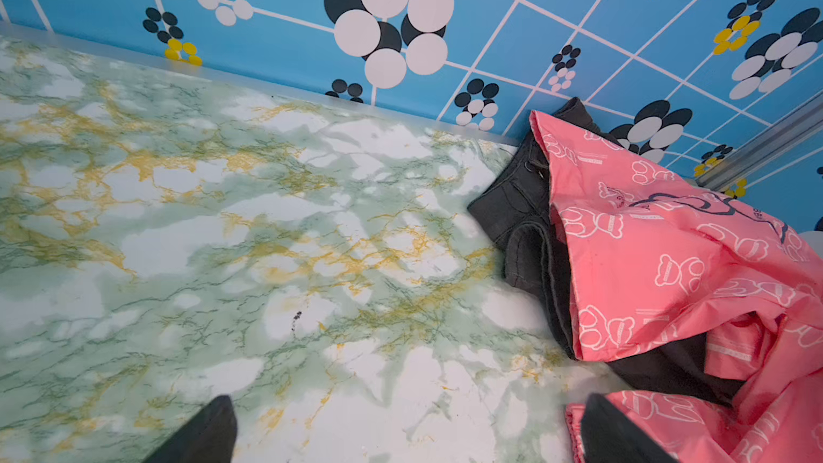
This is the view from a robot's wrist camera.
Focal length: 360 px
Is the pink garment at (687, 263) positioned less than 0.3 metres from the arm's fingertips?
A. Yes B. No
B.
Is the cloth at (511, 207) positioned less than 0.9 metres from the arm's fingertips?
A. No B. Yes
B.
